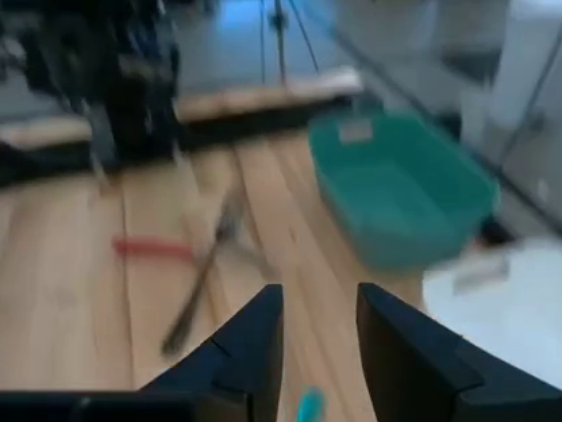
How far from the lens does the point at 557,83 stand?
2126mm

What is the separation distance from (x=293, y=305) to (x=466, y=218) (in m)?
0.181

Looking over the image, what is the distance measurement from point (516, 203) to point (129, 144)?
1658 mm

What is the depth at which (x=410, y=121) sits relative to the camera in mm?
534

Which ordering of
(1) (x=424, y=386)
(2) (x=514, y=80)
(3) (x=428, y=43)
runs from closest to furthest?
1. (1) (x=424, y=386)
2. (2) (x=514, y=80)
3. (3) (x=428, y=43)

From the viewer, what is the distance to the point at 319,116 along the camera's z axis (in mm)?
674

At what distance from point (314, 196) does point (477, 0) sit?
158.19 inches

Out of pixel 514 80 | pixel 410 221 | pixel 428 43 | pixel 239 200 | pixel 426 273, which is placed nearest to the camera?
pixel 426 273

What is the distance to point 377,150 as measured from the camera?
568mm

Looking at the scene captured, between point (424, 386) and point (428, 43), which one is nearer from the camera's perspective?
point (424, 386)

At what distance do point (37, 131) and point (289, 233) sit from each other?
46.3cm

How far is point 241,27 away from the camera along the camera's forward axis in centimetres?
352.0

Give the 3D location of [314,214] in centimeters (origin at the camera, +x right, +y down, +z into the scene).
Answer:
(3.9, 0.4, 52.4)

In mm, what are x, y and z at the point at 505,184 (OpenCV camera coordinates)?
(969, -113, 1881)

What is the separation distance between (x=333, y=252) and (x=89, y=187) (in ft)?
1.096

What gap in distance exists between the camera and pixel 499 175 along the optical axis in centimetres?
193.4

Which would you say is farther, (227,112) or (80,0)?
(227,112)

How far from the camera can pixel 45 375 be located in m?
0.374

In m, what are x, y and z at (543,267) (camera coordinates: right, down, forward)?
(0.215, 0.046, 0.355)

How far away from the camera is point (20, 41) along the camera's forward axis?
1.211 ft

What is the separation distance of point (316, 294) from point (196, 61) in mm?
2880

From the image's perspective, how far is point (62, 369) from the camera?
1.237 ft

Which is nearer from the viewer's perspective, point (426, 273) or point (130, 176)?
point (426, 273)
